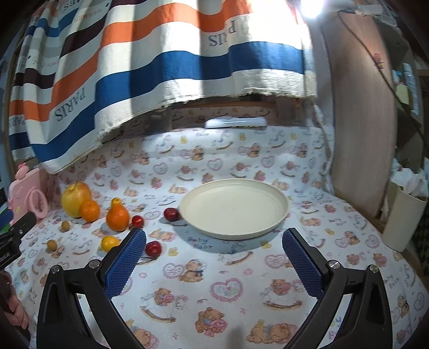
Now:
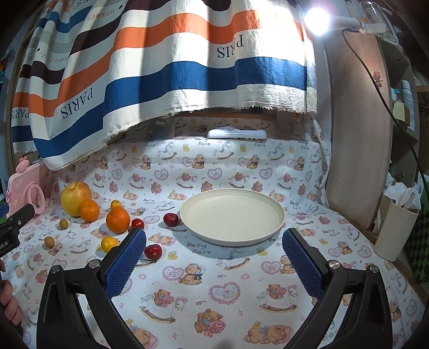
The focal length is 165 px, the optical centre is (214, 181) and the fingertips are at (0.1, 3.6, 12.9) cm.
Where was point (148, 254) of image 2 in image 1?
[148, 251]
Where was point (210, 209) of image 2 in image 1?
[212, 202]
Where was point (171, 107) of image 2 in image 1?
[163, 99]
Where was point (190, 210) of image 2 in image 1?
[190, 204]
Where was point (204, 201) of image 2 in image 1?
[205, 194]
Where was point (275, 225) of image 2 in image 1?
[279, 216]
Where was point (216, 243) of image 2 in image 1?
[218, 237]
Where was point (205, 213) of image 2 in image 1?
[206, 206]
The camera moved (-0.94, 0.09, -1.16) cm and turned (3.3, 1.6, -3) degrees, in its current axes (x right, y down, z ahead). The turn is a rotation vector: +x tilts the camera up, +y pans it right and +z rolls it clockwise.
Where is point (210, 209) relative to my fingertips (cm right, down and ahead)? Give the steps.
In image 1: (212, 202)
Lens distortion: small
Corrected for the turn = (212, 202) rotated by (-3.3, -1.6, 3) degrees = (206, 212)
Disparity in x = 206 - 210 = -4 px, too small to triangulate
Estimated depth ≈ 33.8 cm
Right of the camera ≈ -0.8 cm
Down from the camera ≈ 5.9 cm
Offset = (right, down, depth) - fingertips = (-0.8, 5.9, 33.8) - (0.1, 3.6, 12.9) = (-0.9, 2.3, 20.9) cm
Between the fingers? no
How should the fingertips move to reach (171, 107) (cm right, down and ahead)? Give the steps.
In image 1: (163, 99)
Lens distortion: too large to triangulate
Estimated depth ≈ 29.3 cm
Right of the camera ≈ -8.5 cm
Down from the camera ≈ -14.4 cm
Offset = (right, down, depth) - fingertips = (-8.5, -14.4, 29.3) - (0.1, 3.6, 12.9) = (-8.6, -18.0, 16.4) cm
Between the fingers? no
